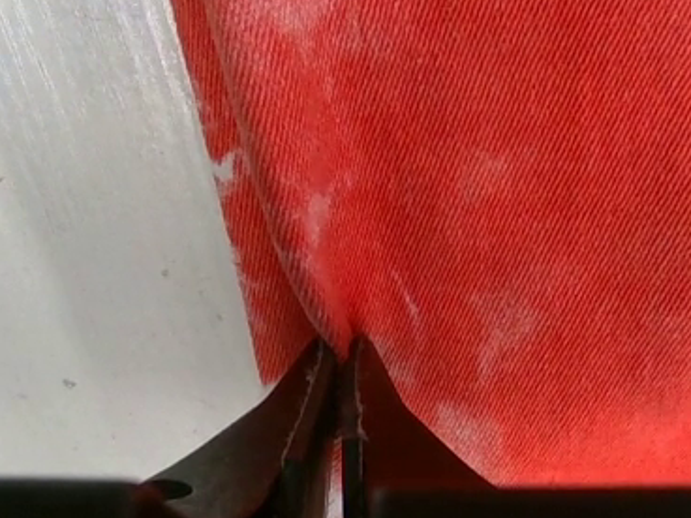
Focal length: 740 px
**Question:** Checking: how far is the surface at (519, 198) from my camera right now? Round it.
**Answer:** 13 cm

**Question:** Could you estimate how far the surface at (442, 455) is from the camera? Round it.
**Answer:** 9 cm

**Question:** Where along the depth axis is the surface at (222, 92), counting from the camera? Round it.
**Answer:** 13 cm

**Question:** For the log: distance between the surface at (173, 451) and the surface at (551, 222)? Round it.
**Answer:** 10 cm

